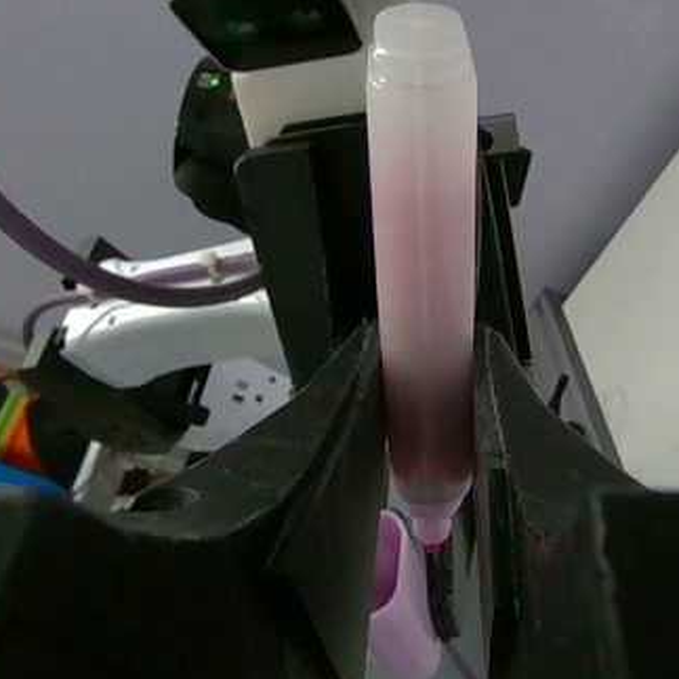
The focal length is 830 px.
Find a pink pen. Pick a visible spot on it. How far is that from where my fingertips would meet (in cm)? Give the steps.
Where the fingertips would meet: at (430, 348), depth ~ 14.9 cm
Pink pen: at (423, 76), depth ~ 10.5 cm
Ahead = object depth - fingertip depth = 10.5 - 14.9 = -4.4 cm
Right of the fingertips ~ 0.1 cm
Down from the fingertips ~ -4.0 cm
Distance = sqrt(ahead**2 + right**2 + down**2) = sqrt((-4.4)**2 + 0.1**2 + (-4.0)**2) = 5.9 cm
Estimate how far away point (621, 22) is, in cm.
77.7
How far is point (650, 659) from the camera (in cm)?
3.1
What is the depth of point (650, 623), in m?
0.031
